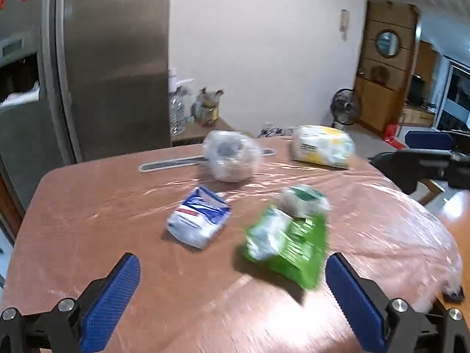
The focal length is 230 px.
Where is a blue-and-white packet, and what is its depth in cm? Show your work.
Location: (199, 220)
Endpoints: (180, 203), (216, 233)
Apparent span = √((216 - 180)² + (233 - 203)²) = 47 px
Actual span ≈ 5.8 cm
Depth = focal length · actual span / apparent span = 230 · 5.8 / 47 = 28.4 cm
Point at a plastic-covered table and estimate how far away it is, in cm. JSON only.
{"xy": [165, 326], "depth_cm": 18.9}
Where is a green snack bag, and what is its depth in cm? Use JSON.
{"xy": [287, 246], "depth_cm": 24.9}
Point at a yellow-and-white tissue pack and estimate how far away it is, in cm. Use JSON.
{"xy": [323, 145], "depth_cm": 42.7}
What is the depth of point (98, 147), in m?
0.90
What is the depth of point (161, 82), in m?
0.87
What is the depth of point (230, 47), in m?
1.50
